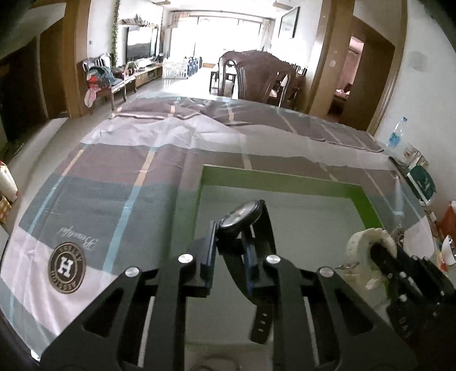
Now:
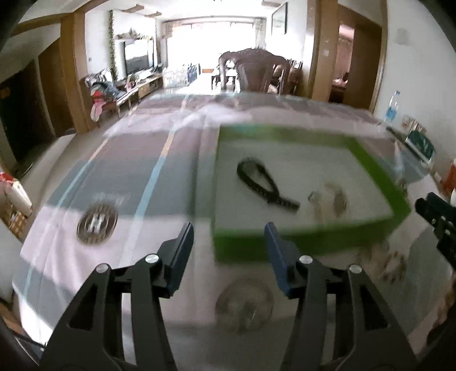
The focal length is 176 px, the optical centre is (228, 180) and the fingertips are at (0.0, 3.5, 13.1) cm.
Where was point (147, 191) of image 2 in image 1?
[116, 236]
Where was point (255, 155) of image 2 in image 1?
[244, 197]
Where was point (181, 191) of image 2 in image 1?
[153, 243]
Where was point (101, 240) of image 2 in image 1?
[72, 287]
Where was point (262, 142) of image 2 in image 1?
[253, 181]
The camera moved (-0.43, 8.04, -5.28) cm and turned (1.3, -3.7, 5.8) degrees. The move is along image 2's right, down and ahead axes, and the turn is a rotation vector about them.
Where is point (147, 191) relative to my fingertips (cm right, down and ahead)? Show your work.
Same point in image 1: (116, 236)
Lens distortion: too large to triangulate
Depth by eye ≈ 26.3 cm
Right of the camera ≈ -13.2 cm
Down from the camera ≈ 1.7 cm
From the fingertips = (right, down, depth) − fingertips = (-13.2, 1.7, 26.3) − (0.0, 3.5, 13.1) = (-13.2, -1.8, 13.2) cm
Between the fingers? no
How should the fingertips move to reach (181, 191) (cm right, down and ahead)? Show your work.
Same point in image 1: (153, 243)
Lens distortion: too large to triangulate
Depth by eye ≈ 26.5 cm
Right of the camera ≈ -7.3 cm
Down from the camera ≈ 1.7 cm
From the fingertips = (right, down, depth) − fingertips = (-7.3, 1.7, 26.5) − (0.0, 3.5, 13.1) = (-7.3, -1.8, 13.4) cm
Between the fingers? no
